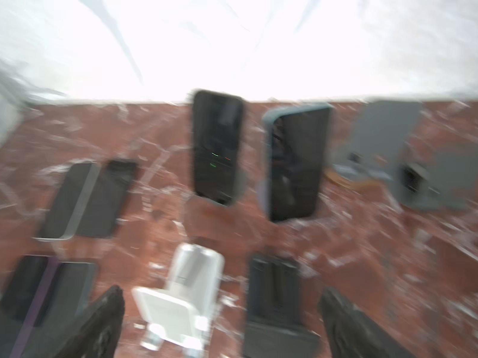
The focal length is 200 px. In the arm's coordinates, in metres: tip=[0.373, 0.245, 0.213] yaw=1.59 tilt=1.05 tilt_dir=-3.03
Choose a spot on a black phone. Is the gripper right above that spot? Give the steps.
Black phone: pixel (63, 215)
Going straight down, the gripper lands at: (243, 311)
Gap right in the picture ≈ -0.309 m
Gap up in the picture ≈ 0.142 m
Picture right, in the arm's axes = (cos(yaw), sin(yaw)) = (cos(1.59), sin(1.59)) = (-0.019, 1.000)
Picture up, in the arm's axes = (-sin(yaw), cos(yaw)) = (-1.000, -0.019)
Move = gap right × picture right + gap up × picture up = -0.309 × (-0.019, 1.000) + 0.142 × (-1.000, -0.019) = (-0.136, -0.312) m
New position = tip + move = (0.373, 0.245) + (-0.136, -0.312) = (0.237, -0.067) m
Length of the move = √((-0.136)² + (-0.312)²) = 0.340 m
Lined up (within 0.02 m)? 0.340 ≥ 0.02, so no
